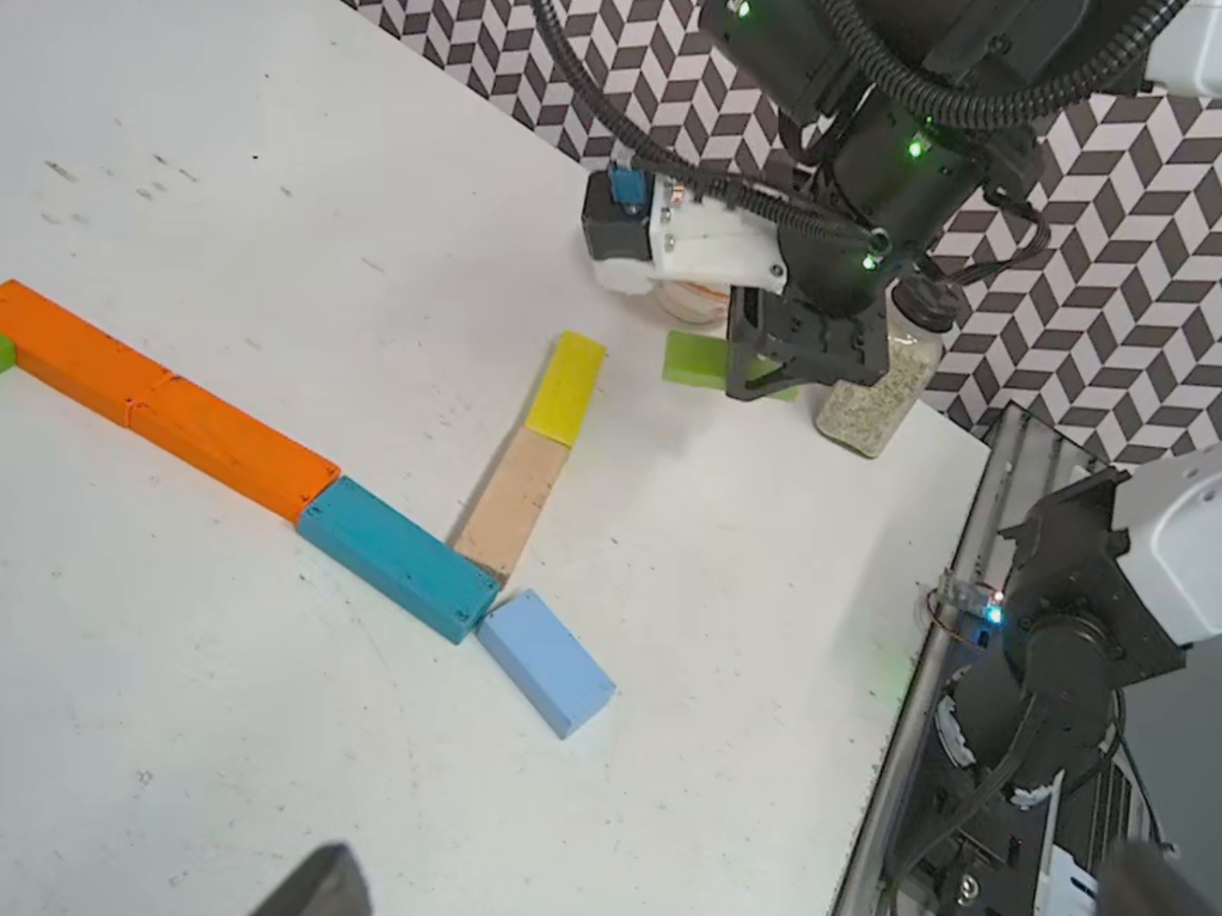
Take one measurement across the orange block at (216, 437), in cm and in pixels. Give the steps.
Real size: about 8.8 cm
Opposite edges: (149, 399), (317, 495)
Apparent size = sqrt((317 - 149)^2 + (495 - 399)^2) = 193 px
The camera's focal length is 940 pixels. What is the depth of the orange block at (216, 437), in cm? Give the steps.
Depth = focal length * real size / apparent size = 940 * 8.8 / 193 = 42.9 cm
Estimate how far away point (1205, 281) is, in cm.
64.9
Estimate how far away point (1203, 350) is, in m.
0.667
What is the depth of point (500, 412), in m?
0.529
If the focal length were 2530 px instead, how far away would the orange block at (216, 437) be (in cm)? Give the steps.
Depth = focal length * real size / apparent size = 2530 * 8.8 / 193 = 115.4 cm
